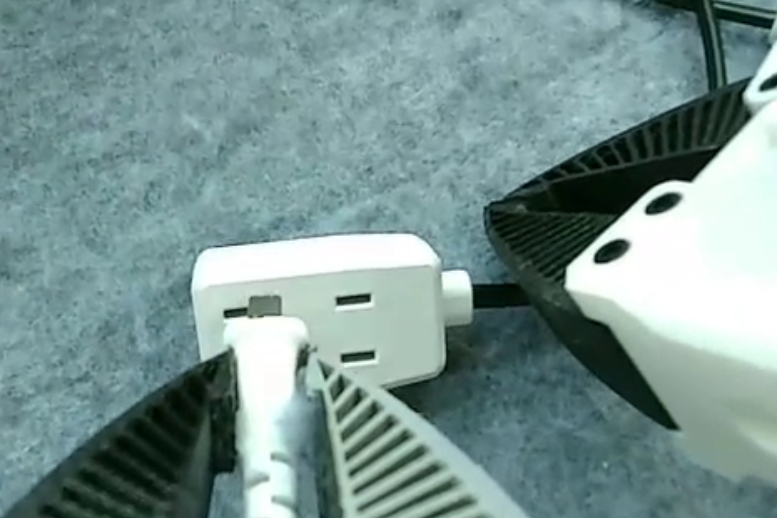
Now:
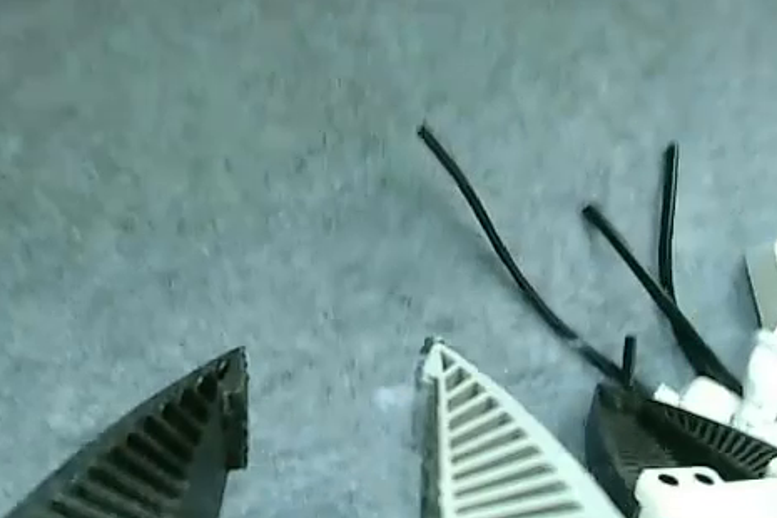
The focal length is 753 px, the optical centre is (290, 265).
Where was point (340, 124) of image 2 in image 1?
out of view
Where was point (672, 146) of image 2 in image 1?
out of view
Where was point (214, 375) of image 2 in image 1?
on the gripper
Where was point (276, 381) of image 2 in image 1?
[243, 138]
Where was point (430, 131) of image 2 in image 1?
out of view
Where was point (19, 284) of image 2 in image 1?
out of view
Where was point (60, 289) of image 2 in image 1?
out of view
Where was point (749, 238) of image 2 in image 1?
out of view
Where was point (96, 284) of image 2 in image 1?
out of view
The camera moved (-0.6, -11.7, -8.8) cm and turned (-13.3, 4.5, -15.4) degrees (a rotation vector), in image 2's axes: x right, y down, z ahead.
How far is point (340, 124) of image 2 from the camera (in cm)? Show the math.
In image 1: out of view, so can't triangulate
Depth by eye: about 27.1 cm
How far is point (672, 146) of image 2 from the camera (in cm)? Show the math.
In image 1: out of view, so can't triangulate
Depth by eye: about 28.3 cm
